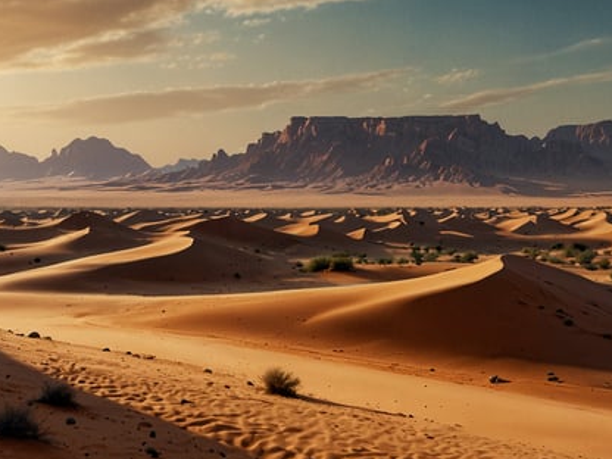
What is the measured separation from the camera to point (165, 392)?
11.2m

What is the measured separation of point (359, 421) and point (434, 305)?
1061cm

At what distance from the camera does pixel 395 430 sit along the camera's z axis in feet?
33.1

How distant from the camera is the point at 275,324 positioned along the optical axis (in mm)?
21729

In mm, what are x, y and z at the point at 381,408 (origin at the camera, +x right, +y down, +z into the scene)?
(1404, 3326, 12261)

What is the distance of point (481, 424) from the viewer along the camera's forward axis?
1143 cm

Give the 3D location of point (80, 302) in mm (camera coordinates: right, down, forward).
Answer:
(-9828, 3171, 28002)

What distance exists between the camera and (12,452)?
675cm

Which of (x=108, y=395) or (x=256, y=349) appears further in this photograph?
(x=256, y=349)

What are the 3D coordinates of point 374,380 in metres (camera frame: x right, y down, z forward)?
(1.54, 3.42, 14.91)

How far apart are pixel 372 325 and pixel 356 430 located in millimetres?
10538

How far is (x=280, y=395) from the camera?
40.5 ft

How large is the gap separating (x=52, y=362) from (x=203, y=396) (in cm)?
375

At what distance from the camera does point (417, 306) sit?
20653 millimetres

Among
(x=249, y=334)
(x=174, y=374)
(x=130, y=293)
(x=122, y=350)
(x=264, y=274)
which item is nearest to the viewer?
(x=174, y=374)

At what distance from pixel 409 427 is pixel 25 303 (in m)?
22.2

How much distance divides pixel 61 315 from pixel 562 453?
67.0ft

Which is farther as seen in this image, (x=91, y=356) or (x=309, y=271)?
(x=309, y=271)

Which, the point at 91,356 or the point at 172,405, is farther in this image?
the point at 91,356

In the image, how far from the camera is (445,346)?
18.4 m

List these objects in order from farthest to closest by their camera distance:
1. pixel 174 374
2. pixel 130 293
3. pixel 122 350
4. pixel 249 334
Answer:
1. pixel 130 293
2. pixel 249 334
3. pixel 122 350
4. pixel 174 374

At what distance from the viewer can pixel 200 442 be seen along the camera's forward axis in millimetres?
8422

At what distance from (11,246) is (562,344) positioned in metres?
46.5
